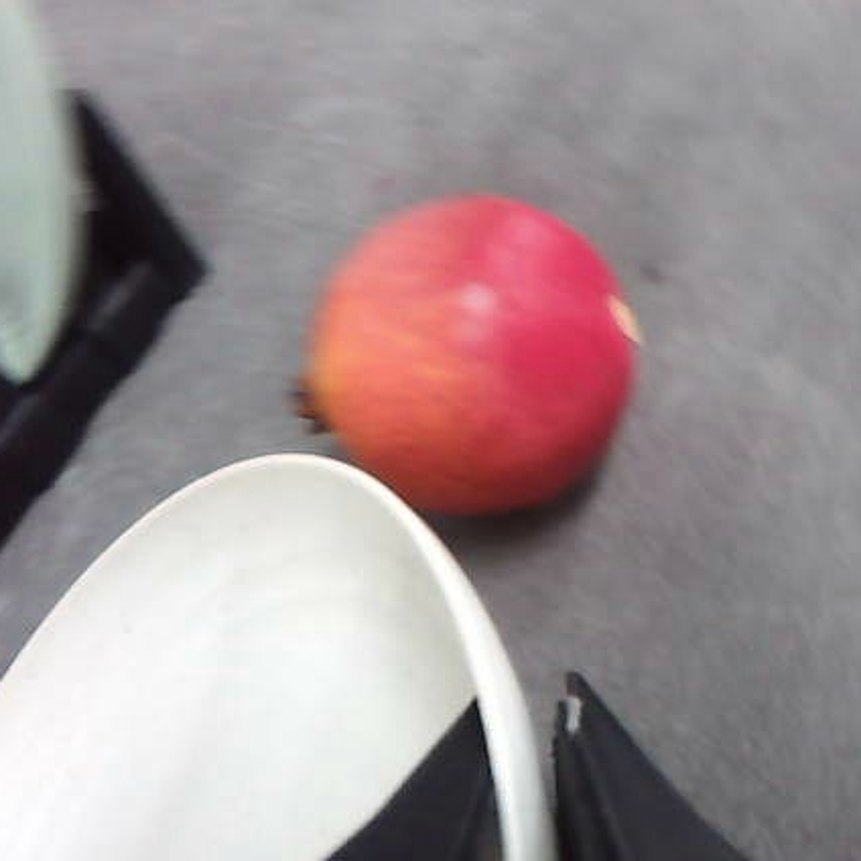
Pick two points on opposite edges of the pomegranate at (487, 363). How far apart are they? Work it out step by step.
Actual span: about 7.7 cm
Edge pixels: (347, 257), (604, 452)
Span in pixels = sqrt((604 - 347)^2 + (452 - 257)^2) = 323 px
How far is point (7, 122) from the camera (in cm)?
28.2
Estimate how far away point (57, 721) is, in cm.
22.6
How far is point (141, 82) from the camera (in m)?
0.489
